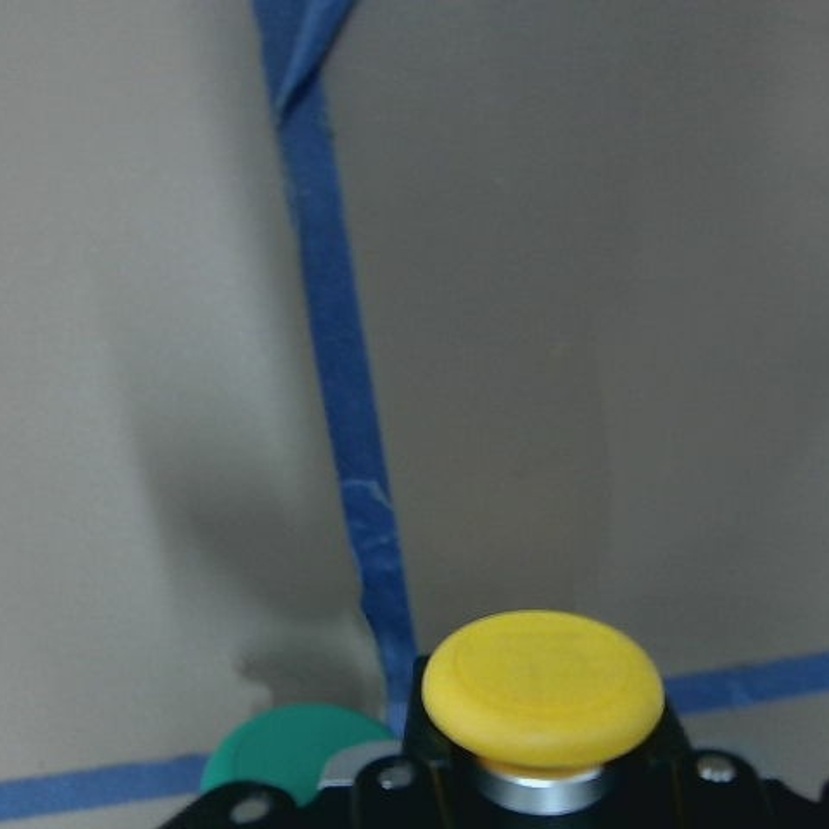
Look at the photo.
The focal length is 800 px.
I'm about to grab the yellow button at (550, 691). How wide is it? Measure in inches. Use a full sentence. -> The width of the yellow button at (550, 691) is 1.5 inches.
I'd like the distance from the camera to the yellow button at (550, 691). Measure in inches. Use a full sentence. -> From the viewpoint of this photo, the yellow button at (550, 691) is 5.2 inches away.
